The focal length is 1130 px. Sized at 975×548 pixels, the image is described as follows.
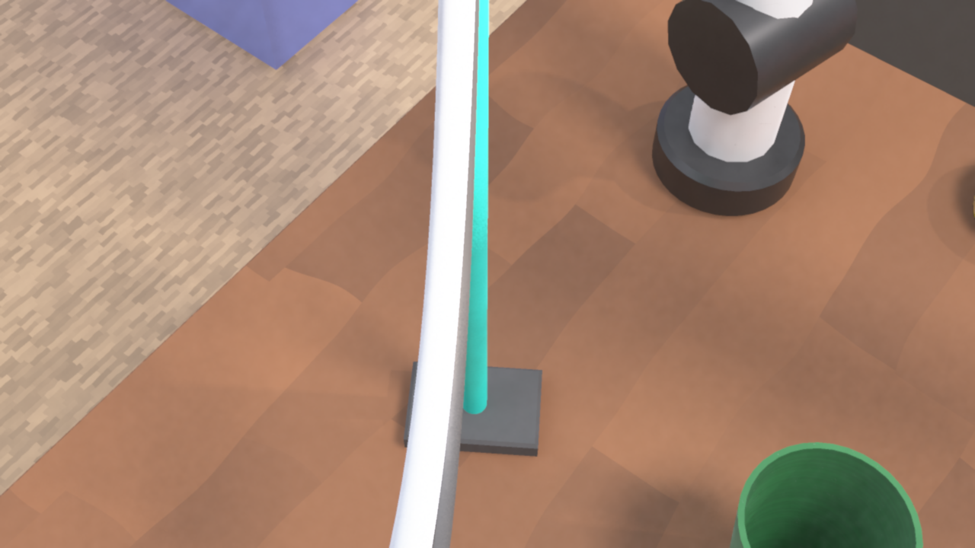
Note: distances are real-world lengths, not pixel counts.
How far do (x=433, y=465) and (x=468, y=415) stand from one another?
0.322 m

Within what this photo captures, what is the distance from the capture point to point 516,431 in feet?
2.104

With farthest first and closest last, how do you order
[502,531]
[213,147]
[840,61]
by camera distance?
[213,147] > [840,61] > [502,531]

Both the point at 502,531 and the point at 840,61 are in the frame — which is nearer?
the point at 502,531

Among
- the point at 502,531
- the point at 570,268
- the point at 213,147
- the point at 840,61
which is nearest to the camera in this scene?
the point at 502,531

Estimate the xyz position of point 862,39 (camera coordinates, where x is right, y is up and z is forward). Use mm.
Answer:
(378, 237, 1141)

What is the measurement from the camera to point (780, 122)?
711 millimetres

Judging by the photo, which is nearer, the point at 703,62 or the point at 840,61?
the point at 703,62

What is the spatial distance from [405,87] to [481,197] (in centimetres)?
126.8

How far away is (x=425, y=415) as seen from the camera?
33.6 cm

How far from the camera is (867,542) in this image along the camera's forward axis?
55.2cm

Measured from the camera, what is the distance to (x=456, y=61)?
0.345 meters

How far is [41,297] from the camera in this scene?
4.955 feet

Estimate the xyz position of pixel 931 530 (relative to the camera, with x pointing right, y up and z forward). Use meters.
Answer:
(0.245, -0.142, 0.626)

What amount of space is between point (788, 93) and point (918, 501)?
249 mm

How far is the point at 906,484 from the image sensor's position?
64.1cm

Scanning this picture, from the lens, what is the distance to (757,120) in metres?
0.687

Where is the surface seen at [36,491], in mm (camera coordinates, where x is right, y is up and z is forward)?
(-254, -122, 637)

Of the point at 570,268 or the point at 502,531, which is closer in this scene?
the point at 502,531

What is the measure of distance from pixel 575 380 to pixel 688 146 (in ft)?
0.566

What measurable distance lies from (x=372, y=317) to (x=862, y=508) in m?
0.307

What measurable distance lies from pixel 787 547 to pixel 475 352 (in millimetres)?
200

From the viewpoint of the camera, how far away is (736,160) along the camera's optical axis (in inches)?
28.34
